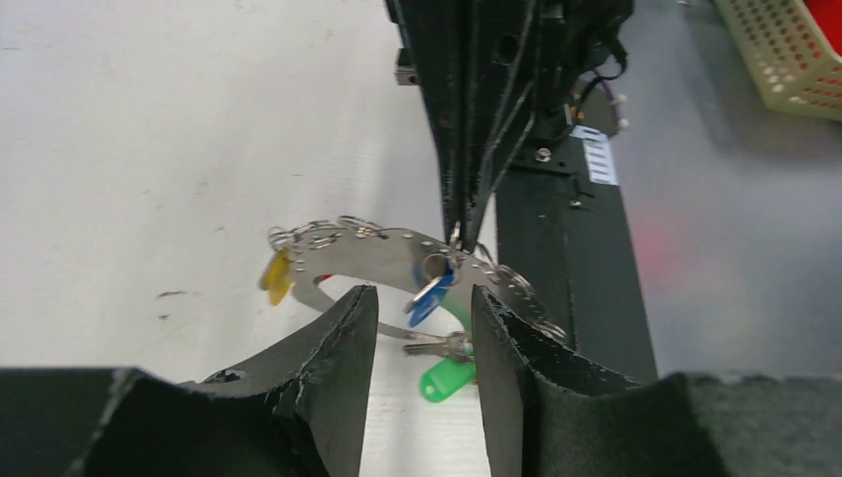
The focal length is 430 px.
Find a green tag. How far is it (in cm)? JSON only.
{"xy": [446, 378], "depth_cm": 29.7}
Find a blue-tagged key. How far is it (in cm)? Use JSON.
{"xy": [425, 302], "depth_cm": 19.8}
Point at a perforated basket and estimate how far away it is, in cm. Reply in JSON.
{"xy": [793, 62], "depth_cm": 48.1}
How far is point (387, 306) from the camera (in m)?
0.316
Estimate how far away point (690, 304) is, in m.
0.370
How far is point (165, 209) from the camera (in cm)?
31.5
